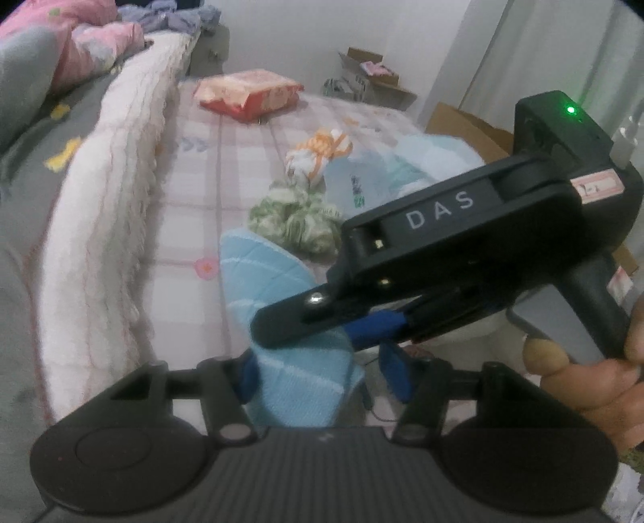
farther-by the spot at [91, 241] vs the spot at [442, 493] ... 10.5 centimeters
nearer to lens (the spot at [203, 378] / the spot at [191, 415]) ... the spot at [203, 378]
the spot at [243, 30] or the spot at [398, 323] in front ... the spot at [398, 323]
